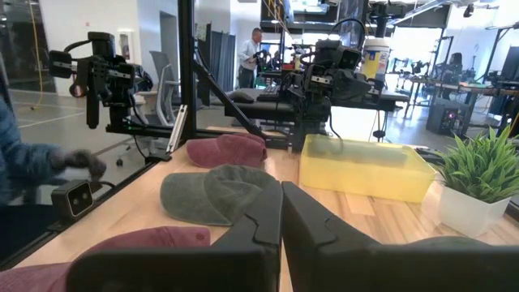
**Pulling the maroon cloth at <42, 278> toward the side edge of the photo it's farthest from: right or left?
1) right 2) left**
1

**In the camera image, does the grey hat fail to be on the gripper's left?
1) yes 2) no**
2

